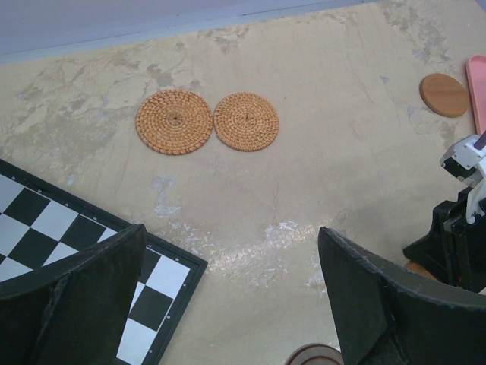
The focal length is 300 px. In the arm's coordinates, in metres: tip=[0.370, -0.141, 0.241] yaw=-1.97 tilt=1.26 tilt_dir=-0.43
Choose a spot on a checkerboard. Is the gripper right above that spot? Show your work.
Checkerboard: at (48, 224)
Spot straight below the gripper: (217, 281)
Error right in the picture: about -0.191 m
Error up in the picture: about 0.054 m
Picture right, in the arm's axes = (cos(yaw), sin(yaw)) = (cos(-1.97), sin(-1.97)) = (-0.389, -0.921)
Picture up, in the arm's axes = (-sin(yaw), cos(yaw)) = (0.921, -0.389)
Move = error right * picture right + error up * picture up = -0.191 * (-0.389, -0.921) + 0.054 * (0.921, -0.389) = (0.124, 0.155) m
Goal = tip + move = (0.370, -0.141) + (0.124, 0.155) = (0.494, 0.014) m
Distance to move = sqrt(0.124^2 + 0.155^2) = 0.198 m
Lined up (within 0.02 m)? 0.198 >= 0.02, so no
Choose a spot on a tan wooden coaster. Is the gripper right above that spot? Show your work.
Tan wooden coaster: at (175, 119)
Spot straight below the gripper: (217, 281)
Error right in the picture: about -0.069 m
Error up in the picture: about 0.216 m
Picture right, in the arm's axes = (cos(yaw), sin(yaw)) = (cos(-1.97), sin(-1.97)) = (-0.389, -0.921)
Picture up, in the arm's axes = (-sin(yaw), cos(yaw)) = (0.921, -0.389)
Move = error right * picture right + error up * picture up = -0.069 * (-0.389, -0.921) + 0.216 * (0.921, -0.389) = (0.226, -0.020) m
Goal = tip + move = (0.370, -0.141) + (0.226, -0.020) = (0.596, -0.161) m
Distance to move = sqrt(0.226^2 + (-0.020)^2) = 0.227 m
Lined up (within 0.02 m)? 0.227 >= 0.02, so no
